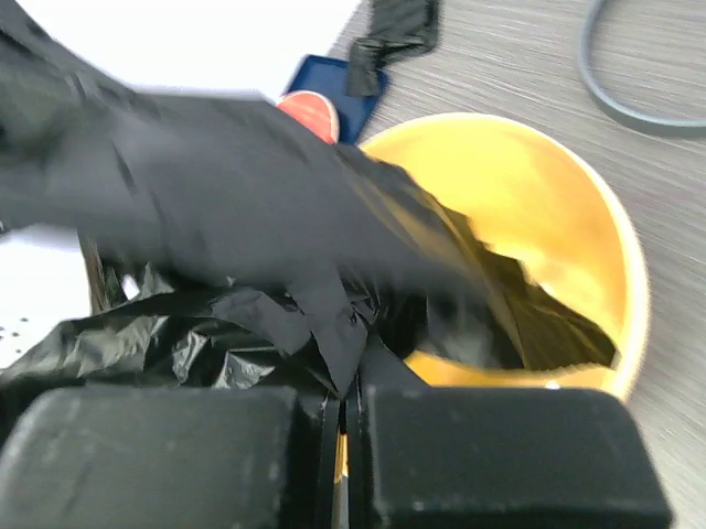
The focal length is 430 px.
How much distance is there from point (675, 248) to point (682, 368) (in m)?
0.108

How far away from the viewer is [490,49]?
56.4cm

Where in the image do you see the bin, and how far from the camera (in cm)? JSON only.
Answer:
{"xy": [541, 187], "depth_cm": 29.3}

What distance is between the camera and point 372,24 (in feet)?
2.309

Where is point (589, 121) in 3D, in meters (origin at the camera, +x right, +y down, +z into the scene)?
(0.256, -0.155, 0.466)

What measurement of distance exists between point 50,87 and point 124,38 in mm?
599

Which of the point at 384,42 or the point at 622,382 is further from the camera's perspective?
the point at 384,42

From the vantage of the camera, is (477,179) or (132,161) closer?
(132,161)

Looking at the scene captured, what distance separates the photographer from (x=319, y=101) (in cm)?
69.5

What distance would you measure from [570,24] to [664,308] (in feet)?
1.139

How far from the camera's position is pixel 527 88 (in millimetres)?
519

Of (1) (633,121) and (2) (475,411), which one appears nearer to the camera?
(2) (475,411)

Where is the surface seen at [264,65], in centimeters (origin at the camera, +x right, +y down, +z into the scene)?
(-16.3, -35.7, 77.2)

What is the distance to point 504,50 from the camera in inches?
21.67

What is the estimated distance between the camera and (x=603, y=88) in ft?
1.530

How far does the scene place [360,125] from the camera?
65.7cm

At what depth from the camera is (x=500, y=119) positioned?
0.255 meters

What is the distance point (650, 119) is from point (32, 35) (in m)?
0.481
